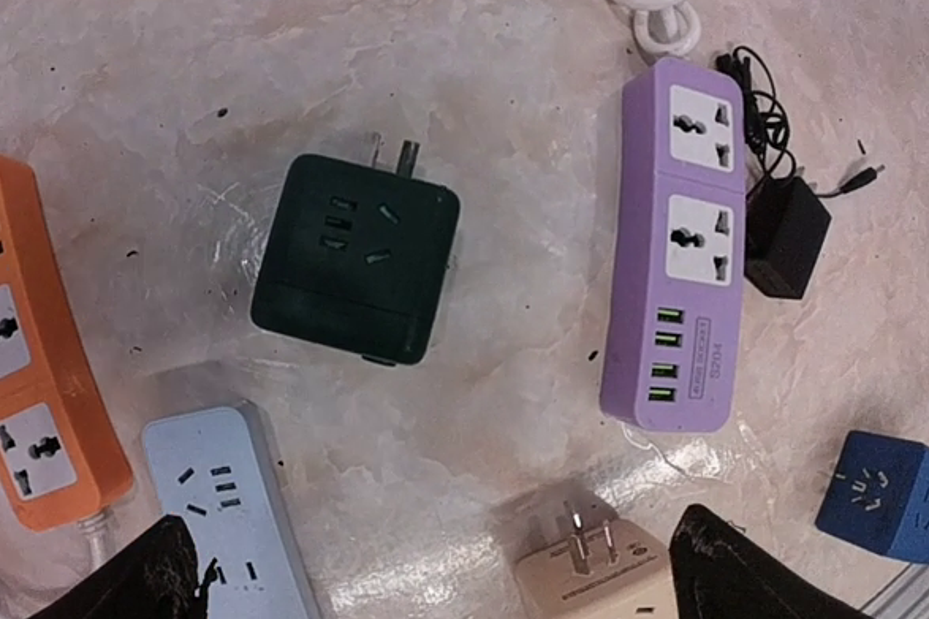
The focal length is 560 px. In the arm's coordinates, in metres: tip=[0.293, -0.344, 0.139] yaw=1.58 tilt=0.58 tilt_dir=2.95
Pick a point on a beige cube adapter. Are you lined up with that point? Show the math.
Beige cube adapter: at (599, 588)
Going straight down, the gripper lands at: (390, 431)
Error right in the image ≈ 0.070 m
Error up in the image ≈ -0.057 m
Image right, in the arm's axes = (cos(yaw), sin(yaw)) = (cos(1.58), sin(1.58)) = (-0.009, 1.000)
Image up, in the arm's axes = (-sin(yaw), cos(yaw)) = (-1.000, -0.009)
Move = error right · image right + error up · image up = 0.070 · (-0.009, 1.000) + (-0.057) · (-1.000, -0.009) = (0.056, 0.071) m
Target = tip + move = (0.293, -0.344) + (0.056, 0.071) = (0.349, -0.273) m
Distance to move = √(0.056² + 0.071²) = 0.090 m
Lined up (within 0.02 m)? 0.090 ≥ 0.02, so no
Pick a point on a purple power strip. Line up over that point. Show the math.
Purple power strip: at (679, 263)
Going straight down, the gripper lands at: (390, 431)
Error right in the image ≈ 0.114 m
Error up in the image ≈ 0.064 m
Image right, in the arm's axes = (cos(yaw), sin(yaw)) = (cos(1.58), sin(1.58)) = (-0.009, 1.000)
Image up, in the arm's axes = (-sin(yaw), cos(yaw)) = (-1.000, -0.009)
Move = error right · image right + error up · image up = 0.114 · (-0.009, 1.000) + 0.064 · (-1.000, -0.009) = (-0.065, 0.113) m
Target = tip + move = (0.293, -0.344) + (-0.065, 0.113) = (0.228, -0.231) m
Distance to move = √((-0.065)² + 0.113²) = 0.130 m
Lined up to begin with (within 0.02 m)? 0.130 ≥ 0.02, so no
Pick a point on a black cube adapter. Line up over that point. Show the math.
Black cube adapter: at (358, 246)
Going straight down, the gripper lands at: (390, 431)
Error right in the image ≈ -0.011 m
Error up in the image ≈ 0.067 m
Image right, in the arm's axes = (cos(yaw), sin(yaw)) = (cos(1.58), sin(1.58)) = (-0.009, 1.000)
Image up, in the arm's axes = (-sin(yaw), cos(yaw)) = (-1.000, -0.009)
Move = error right · image right + error up · image up = -0.011 · (-0.009, 1.000) + 0.067 · (-1.000, -0.009) = (-0.067, -0.012) m
Target = tip + move = (0.293, -0.344) + (-0.067, -0.012) = (0.226, -0.356) m
Distance to move = √((-0.067)² + (-0.012)²) = 0.068 m
Lined up to begin with (within 0.02 m)? 0.068 ≥ 0.02, so no
